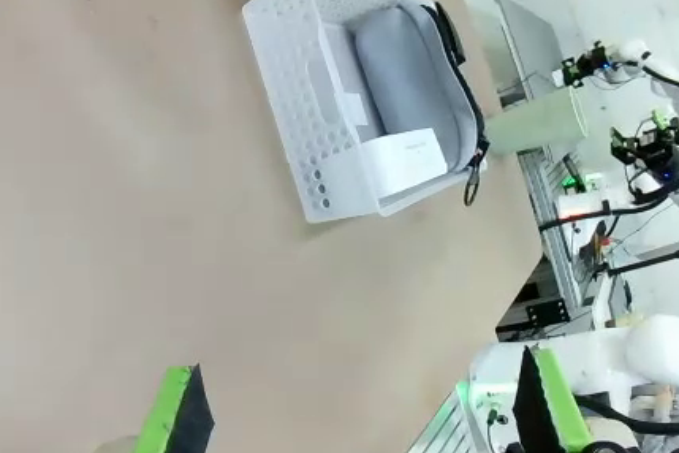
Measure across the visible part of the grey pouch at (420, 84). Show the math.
Real size ≈ 18.2 cm
Opposite edges: (393, 7), (451, 172)
Apparent size = √((451 - 393)² + (172 - 7)²) = 175 px
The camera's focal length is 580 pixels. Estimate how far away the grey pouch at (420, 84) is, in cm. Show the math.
Distance = focal length × real size / apparent size = 580 × 18.2 / 175 = 60.3 cm
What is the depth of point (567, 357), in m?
0.88
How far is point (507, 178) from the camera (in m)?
0.96
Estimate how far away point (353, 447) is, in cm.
43.9
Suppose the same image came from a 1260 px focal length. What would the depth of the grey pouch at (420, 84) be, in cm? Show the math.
Distance = focal length × real size / apparent size = 1260 × 18.2 / 175 = 131.0 cm
